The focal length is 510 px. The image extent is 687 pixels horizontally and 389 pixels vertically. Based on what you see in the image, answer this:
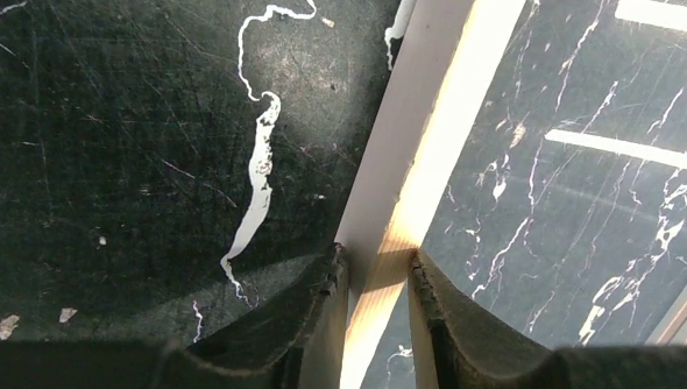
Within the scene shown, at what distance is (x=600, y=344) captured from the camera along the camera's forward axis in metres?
0.33

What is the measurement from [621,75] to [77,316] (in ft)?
0.63

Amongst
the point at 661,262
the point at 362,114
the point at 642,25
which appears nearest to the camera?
the point at 362,114

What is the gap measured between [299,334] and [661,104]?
19.6 centimetres

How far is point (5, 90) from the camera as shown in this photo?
0.315 feet

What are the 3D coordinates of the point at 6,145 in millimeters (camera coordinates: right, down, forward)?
(-64, -10, 101)

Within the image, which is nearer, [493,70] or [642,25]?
[493,70]

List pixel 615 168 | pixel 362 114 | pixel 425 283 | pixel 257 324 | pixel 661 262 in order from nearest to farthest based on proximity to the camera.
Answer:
pixel 257 324 → pixel 425 283 → pixel 362 114 → pixel 615 168 → pixel 661 262

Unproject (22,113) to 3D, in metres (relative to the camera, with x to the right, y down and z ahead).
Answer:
(-0.060, -0.015, 0.099)

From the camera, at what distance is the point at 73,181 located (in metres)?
0.11

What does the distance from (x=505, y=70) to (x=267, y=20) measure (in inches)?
3.04

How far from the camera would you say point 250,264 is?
0.15 m

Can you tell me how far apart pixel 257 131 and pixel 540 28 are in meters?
0.09

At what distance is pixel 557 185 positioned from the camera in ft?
0.65

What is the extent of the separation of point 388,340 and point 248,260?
0.08 meters

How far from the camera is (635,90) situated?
18.8 cm

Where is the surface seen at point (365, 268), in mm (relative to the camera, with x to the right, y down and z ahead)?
(6, 21, 142)

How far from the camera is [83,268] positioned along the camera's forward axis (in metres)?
0.12

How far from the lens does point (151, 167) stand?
117 millimetres

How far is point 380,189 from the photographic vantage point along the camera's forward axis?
136 mm

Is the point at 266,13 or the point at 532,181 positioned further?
the point at 532,181

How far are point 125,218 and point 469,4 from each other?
0.09 m
